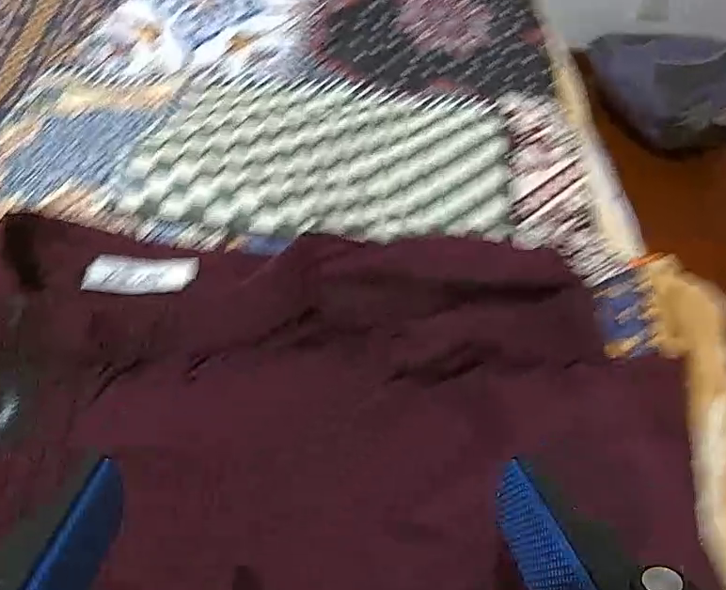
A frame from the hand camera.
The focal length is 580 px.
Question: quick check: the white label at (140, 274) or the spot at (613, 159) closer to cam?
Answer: the white label at (140, 274)

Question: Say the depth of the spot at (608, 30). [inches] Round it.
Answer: about 55 inches

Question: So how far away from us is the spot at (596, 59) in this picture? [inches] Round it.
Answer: about 50 inches

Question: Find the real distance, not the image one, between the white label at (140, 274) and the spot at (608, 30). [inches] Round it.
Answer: about 60 inches

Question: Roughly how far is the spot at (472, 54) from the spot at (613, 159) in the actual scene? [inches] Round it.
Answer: about 34 inches

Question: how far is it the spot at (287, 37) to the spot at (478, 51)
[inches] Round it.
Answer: about 7 inches

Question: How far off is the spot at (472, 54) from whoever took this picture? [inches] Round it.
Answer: about 21 inches

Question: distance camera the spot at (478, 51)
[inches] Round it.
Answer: about 21 inches

